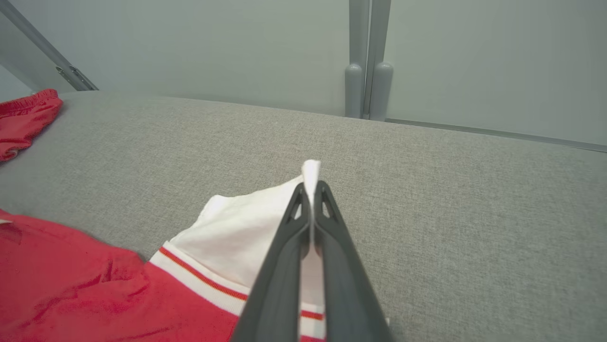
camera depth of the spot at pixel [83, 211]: 233 millimetres
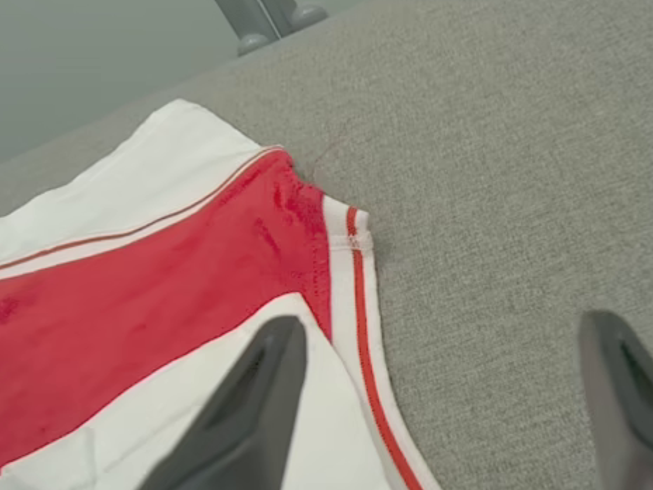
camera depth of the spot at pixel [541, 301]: 209 millimetres
